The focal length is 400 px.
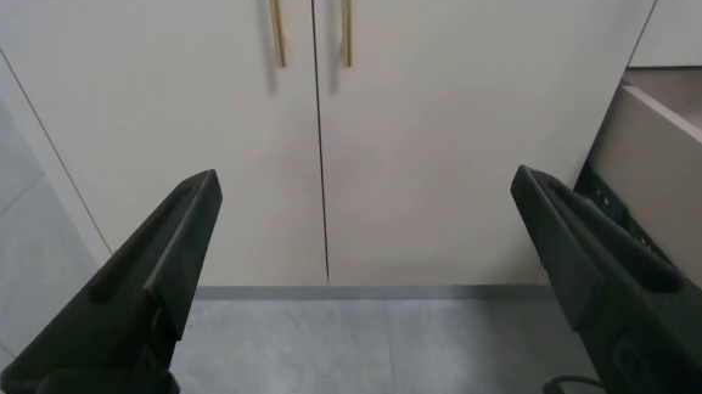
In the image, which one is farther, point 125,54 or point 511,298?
point 511,298

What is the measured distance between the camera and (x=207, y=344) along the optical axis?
783mm

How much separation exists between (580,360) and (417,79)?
25.09 inches

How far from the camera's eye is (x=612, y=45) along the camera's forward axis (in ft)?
1.626

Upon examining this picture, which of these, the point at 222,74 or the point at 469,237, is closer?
the point at 222,74

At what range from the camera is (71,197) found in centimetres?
62.0

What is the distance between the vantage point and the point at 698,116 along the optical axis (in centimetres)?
56.0

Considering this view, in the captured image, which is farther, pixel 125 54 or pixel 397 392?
pixel 397 392

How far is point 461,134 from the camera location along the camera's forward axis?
0.568 m

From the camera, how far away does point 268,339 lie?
0.796 m

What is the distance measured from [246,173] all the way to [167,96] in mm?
152

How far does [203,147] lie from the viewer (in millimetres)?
569

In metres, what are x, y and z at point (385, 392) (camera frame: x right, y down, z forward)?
(0.061, 0.355, 0.718)

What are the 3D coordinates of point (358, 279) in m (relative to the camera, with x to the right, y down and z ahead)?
(0.012, 0.157, 0.760)

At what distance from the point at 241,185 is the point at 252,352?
0.363 metres

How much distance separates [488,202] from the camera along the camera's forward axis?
646mm

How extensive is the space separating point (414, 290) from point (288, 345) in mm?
287

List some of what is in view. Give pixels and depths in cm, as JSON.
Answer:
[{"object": "closed cabinet doors", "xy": [309, 108], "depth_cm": 53.7}]
